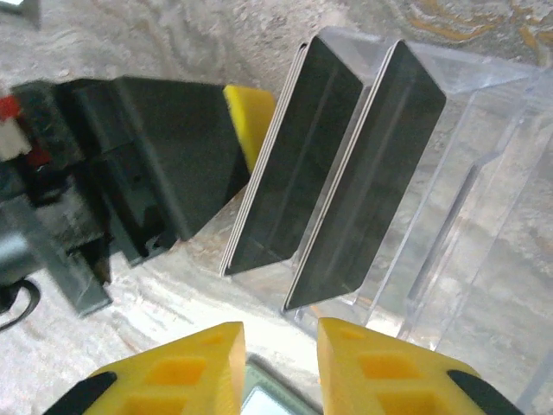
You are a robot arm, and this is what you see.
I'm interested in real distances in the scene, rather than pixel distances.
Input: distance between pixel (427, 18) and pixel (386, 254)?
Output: Just about 10.7 centimetres.
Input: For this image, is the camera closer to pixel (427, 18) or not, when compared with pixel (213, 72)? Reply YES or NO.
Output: YES
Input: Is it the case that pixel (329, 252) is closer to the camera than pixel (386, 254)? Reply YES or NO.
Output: YES
